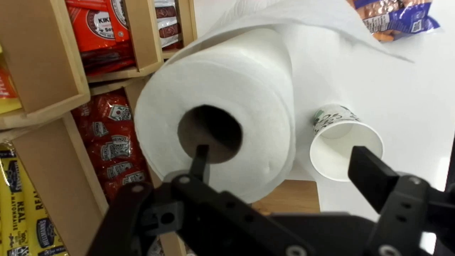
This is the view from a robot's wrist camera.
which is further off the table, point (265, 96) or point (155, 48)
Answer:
It's point (265, 96).
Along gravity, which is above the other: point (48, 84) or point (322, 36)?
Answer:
Point (48, 84) is higher.
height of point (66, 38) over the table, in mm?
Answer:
It's 264 millimetres up.
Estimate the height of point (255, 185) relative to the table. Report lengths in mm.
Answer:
Its height is 285 millimetres.
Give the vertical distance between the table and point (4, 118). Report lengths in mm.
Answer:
Its height is 313 millimetres.
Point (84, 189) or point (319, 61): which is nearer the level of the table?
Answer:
It's point (319, 61).
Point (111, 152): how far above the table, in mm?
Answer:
It's 169 millimetres up.
